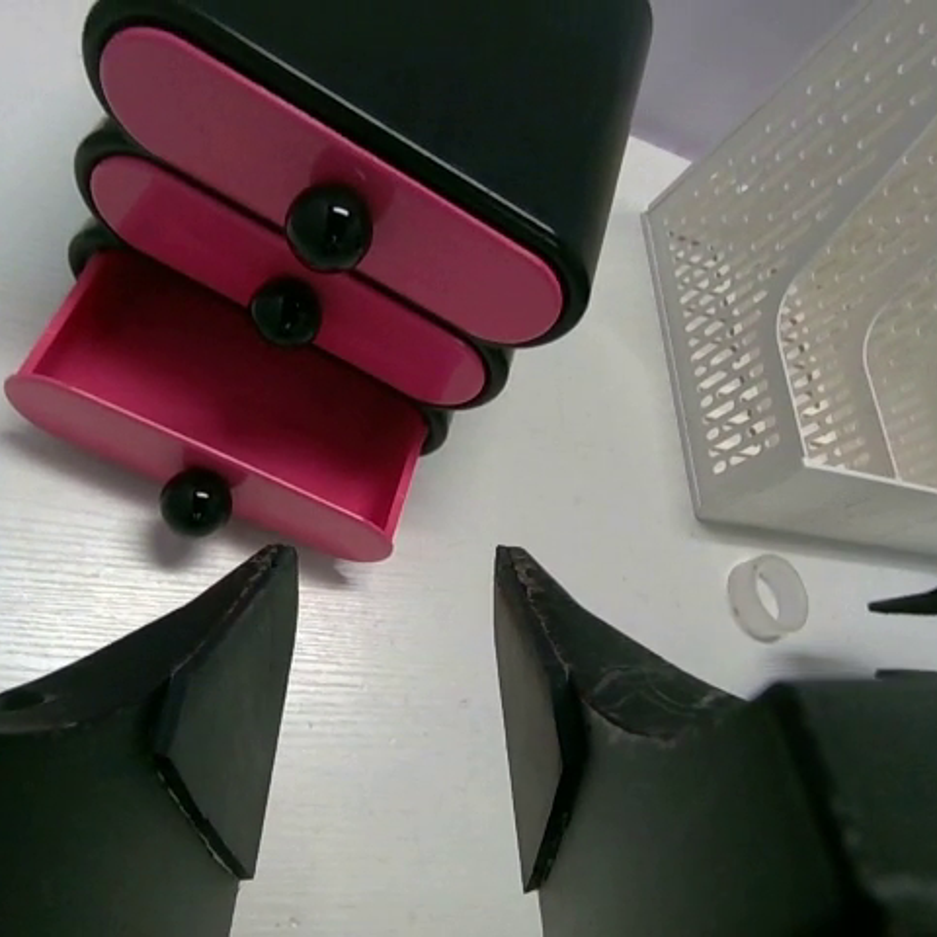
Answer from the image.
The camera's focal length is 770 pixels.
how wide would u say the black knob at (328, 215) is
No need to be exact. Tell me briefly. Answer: Around 3 cm, I'd say.
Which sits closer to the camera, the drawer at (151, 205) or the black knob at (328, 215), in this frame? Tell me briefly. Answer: Looks like the black knob.
